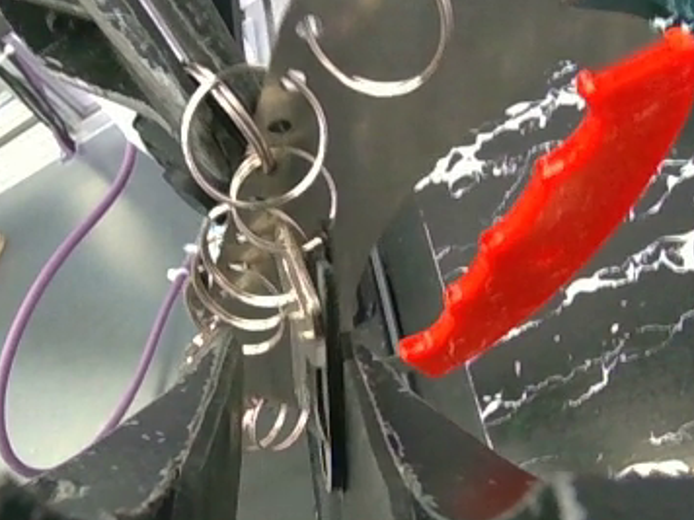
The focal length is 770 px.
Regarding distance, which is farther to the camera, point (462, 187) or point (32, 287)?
point (32, 287)

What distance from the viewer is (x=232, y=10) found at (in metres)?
0.16

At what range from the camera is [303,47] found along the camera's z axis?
0.398 ft

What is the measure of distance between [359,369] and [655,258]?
1.103 ft

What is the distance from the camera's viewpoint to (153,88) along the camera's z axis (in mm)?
132

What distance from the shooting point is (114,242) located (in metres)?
0.66

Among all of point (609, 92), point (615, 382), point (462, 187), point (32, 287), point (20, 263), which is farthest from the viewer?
point (20, 263)

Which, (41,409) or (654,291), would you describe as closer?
(654,291)

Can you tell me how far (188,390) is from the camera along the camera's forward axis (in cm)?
10.9

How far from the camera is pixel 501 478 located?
0.268 feet

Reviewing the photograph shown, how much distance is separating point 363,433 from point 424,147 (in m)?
0.06

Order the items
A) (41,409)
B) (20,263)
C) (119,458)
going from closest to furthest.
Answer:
1. (119,458)
2. (41,409)
3. (20,263)

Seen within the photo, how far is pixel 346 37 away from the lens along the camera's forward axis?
0.12 m

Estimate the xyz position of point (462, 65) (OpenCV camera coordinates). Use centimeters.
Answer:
(1.8, -3.1, 12.3)

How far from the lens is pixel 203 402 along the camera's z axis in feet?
0.34

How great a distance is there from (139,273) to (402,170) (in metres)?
0.52

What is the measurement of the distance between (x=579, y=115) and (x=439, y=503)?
0.46 meters

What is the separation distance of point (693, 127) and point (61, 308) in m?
0.50

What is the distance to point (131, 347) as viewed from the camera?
22.67 inches

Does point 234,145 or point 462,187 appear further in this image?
point 462,187

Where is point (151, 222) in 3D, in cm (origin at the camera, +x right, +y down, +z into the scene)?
(-16.9, -3.2, 64.7)

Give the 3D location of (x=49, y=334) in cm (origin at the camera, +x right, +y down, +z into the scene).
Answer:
(-25.4, 6.3, 63.7)
